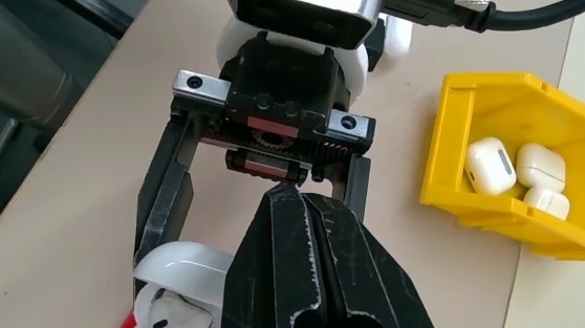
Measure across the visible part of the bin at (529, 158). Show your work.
Physical size ≈ 12.8 cm
Endpoints: (514, 238), (544, 81)
Size in pixels = √((544 - 514)² + (238 - 81)²) = 160 px
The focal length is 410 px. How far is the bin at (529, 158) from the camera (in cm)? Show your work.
Distance = focal length × physical size / size in pixels = 410 × 12.8 / 160 = 32.8 cm
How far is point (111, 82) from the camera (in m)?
0.285
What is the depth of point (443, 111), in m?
0.338
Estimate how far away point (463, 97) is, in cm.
33.2
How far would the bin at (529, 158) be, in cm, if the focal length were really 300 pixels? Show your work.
Distance = focal length × physical size / size in pixels = 300 × 12.8 / 160 = 24.0 cm
